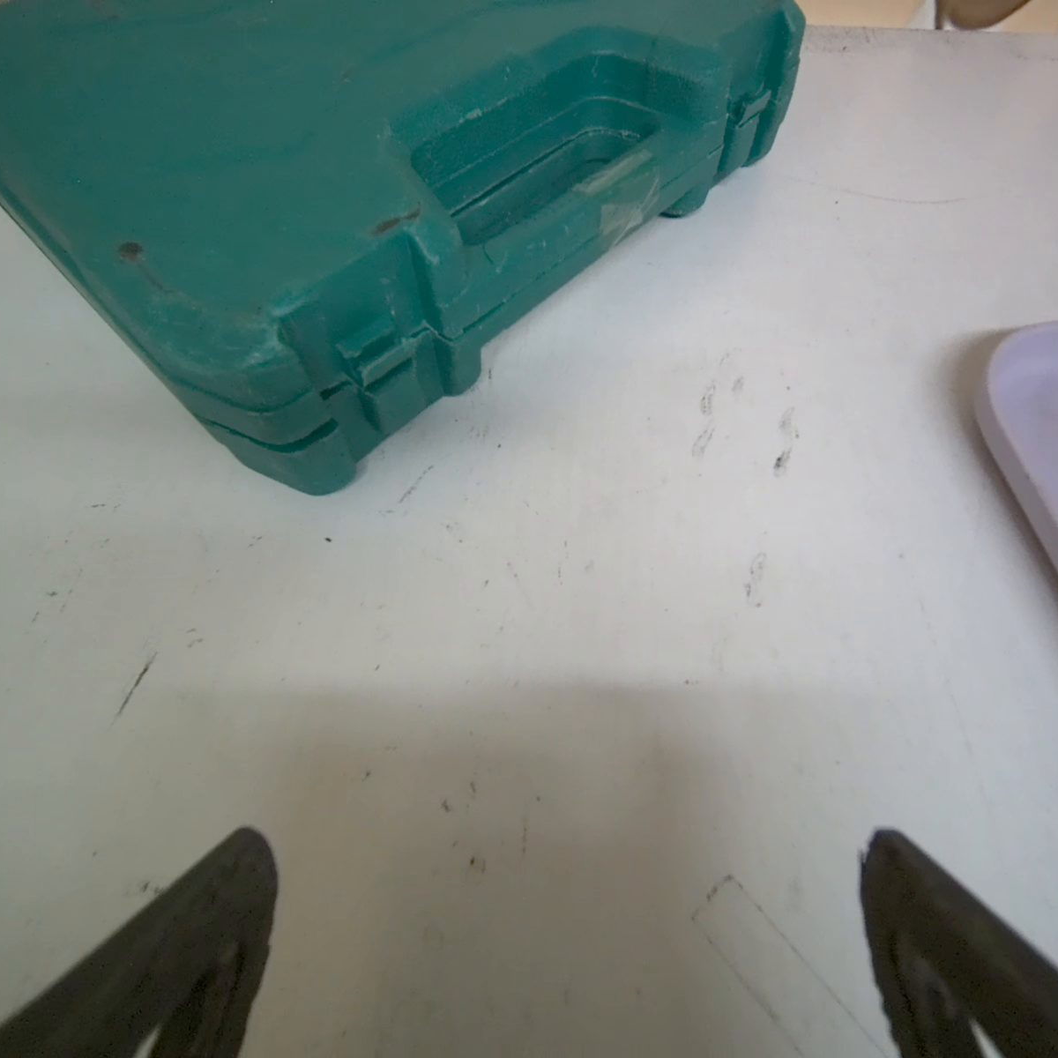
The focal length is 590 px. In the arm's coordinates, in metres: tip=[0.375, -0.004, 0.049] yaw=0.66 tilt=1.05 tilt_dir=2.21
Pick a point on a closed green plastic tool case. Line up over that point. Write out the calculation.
Closed green plastic tool case: at (313, 209)
Going straight down, the gripper lands at: (564, 881)
Gap right in the picture ≈ -0.063 m
Gap up in the picture ≈ 0.129 m
Picture right, in the arm's axes = (cos(yaw), sin(yaw)) = (cos(0.66), sin(0.66)) = (0.790, 0.613)
Picture up, in the arm's axes = (-sin(yaw), cos(yaw)) = (-0.613, 0.790)
Move = gap right · picture right + gap up · picture up = -0.063 · (0.790, 0.613) + 0.129 · (-0.613, 0.790) = (-0.129, 0.063) m
Target = tip + move = (0.375, -0.004) + (-0.129, 0.063) = (0.246, 0.059) m
Length of the move = √((-0.129)² + 0.063²) = 0.144 m
Lined up before the move (within 0.02 m)? 0.144 ≥ 0.02, so no
